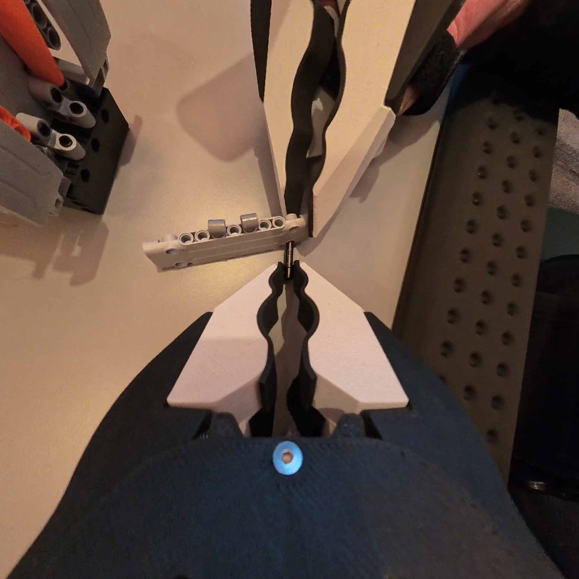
- How far is the light grey holed beam at (224, 242) from where the picture was taken? Use a full sentence.
- The distance from the camera to the light grey holed beam at (224, 242) comes out to 13 centimetres.
- Which has the larger depth value, the dark perforated panel at (488, 250) or the pale tabletop at (131, 329)? Use a full sentence.
- Comparing the dark perforated panel at (488, 250) with the pale tabletop at (131, 329), the object at greater depth is the dark perforated panel.
- What distance separates the surface at (37, 278) from the camera? Use a full sentence.
- From the lens, the surface at (37, 278) is about 12 centimetres away.
- What is the depth value of the surface at (80, 248)? Use a full sentence.
- The z-distance from the camera to the surface at (80, 248) is 13 centimetres.
